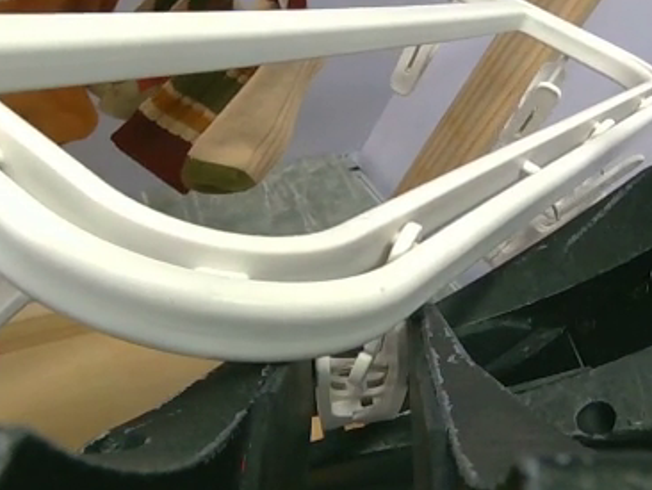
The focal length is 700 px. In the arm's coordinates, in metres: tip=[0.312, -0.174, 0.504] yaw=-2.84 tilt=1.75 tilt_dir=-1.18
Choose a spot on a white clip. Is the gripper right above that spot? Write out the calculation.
White clip: at (364, 387)
Where the gripper would land: (367, 313)
Offset right in the image ≈ 0.009 m
Offset up in the image ≈ -0.001 m
Image right, in the arm's axes = (cos(yaw), sin(yaw)) = (cos(-2.84), sin(-2.84)) = (-0.955, -0.297)
Image up, in the arm's axes = (-sin(yaw), cos(yaw)) = (0.297, -0.955)
Move = offset right × image right + offset up × image up = 0.009 × (-0.955, -0.297) + (-0.001) × (0.297, -0.955) = (-0.009, -0.002) m
Goal = tip + move = (0.312, -0.174) + (-0.009, -0.002) = (0.303, -0.176) m
Distance to move = √((-0.009)² + (-0.002)²) = 0.009 m
Lined up (within 0.02 m)? 0.009 < 0.02, so yes
